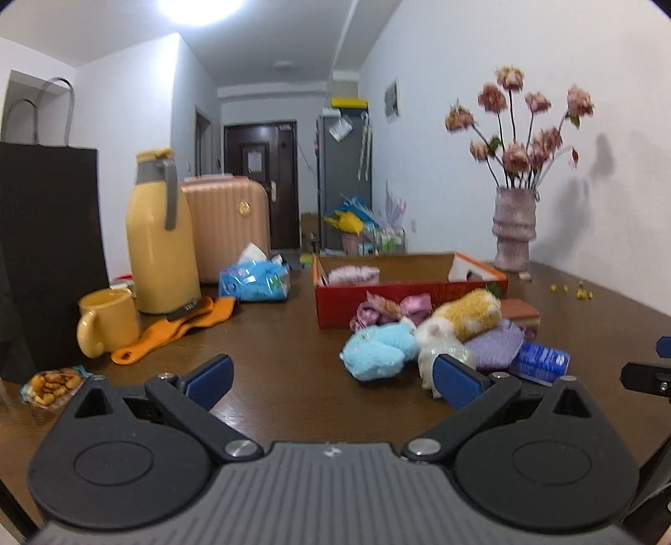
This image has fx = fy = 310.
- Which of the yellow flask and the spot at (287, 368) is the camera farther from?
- the yellow flask
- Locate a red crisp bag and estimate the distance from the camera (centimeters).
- I can't see the red crisp bag here.
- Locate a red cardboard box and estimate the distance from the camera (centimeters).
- (403, 294), 46.2 cm
